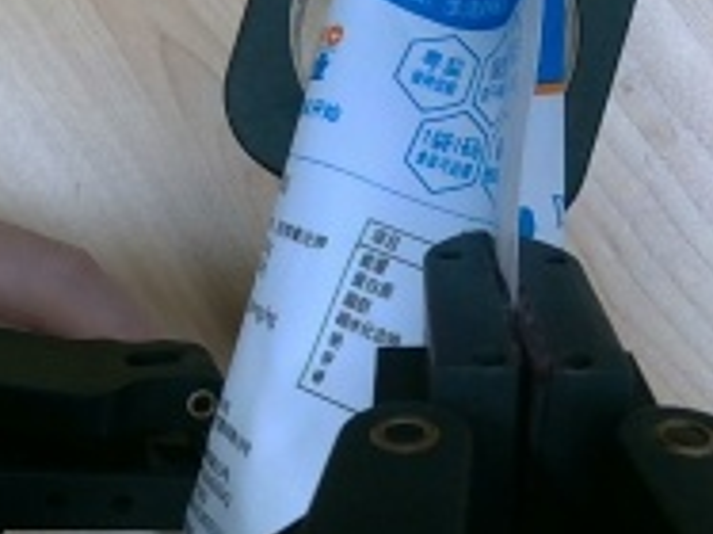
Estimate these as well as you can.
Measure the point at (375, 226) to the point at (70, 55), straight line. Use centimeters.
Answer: about 16.3 cm
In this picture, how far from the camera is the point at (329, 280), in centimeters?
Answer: about 11.9 cm
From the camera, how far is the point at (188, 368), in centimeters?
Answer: about 14.1 cm
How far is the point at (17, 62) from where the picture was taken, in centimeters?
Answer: about 25.1 cm
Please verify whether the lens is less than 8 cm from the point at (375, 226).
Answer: no
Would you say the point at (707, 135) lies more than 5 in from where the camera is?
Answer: yes
